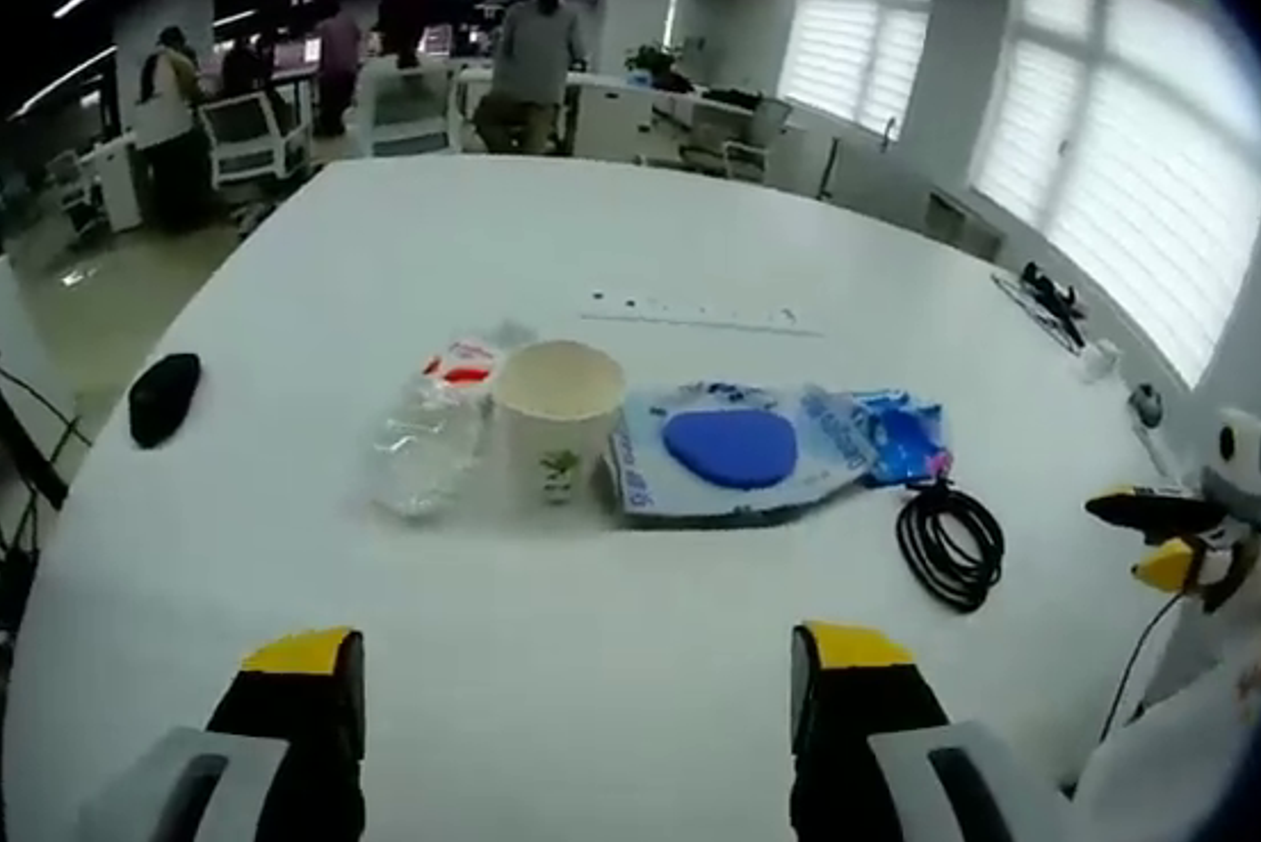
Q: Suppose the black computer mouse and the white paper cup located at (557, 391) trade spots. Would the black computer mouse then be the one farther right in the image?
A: yes
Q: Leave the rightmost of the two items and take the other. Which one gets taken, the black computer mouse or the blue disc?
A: the black computer mouse
